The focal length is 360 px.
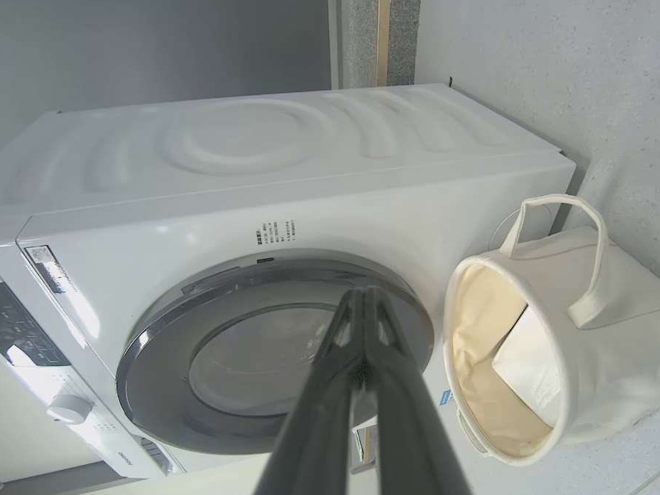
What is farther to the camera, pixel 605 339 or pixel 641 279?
pixel 641 279

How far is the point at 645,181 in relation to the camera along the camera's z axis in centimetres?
45.4

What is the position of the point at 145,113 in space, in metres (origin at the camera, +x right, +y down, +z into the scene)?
(-0.351, -0.256, 0.745)

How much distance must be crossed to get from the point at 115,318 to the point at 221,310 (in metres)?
0.139

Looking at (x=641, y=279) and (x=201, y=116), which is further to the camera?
(x=201, y=116)

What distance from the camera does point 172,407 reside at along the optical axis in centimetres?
58.3

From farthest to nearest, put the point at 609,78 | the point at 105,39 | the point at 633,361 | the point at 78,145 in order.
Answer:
the point at 105,39
the point at 78,145
the point at 609,78
the point at 633,361

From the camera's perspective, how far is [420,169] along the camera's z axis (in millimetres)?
518

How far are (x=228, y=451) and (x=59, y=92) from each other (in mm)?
1054

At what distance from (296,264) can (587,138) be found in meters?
0.503

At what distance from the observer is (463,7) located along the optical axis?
2.929 ft

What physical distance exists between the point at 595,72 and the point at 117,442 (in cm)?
102.6

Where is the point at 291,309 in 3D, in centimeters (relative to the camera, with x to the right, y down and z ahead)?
(-5.5, 8.8, 51.6)

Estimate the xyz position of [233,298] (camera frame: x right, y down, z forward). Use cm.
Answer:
(-12.4, 6.7, 47.7)

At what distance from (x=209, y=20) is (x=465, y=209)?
36.12 inches

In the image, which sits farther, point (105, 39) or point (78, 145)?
point (105, 39)

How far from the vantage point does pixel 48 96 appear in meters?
1.073

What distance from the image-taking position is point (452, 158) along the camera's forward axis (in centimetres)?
54.5

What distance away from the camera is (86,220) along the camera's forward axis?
1.501 ft

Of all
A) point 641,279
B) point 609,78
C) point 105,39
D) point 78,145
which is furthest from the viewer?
point 105,39

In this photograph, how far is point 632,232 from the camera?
47.4cm

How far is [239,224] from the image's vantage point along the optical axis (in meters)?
0.468

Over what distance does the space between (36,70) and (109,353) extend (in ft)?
3.068
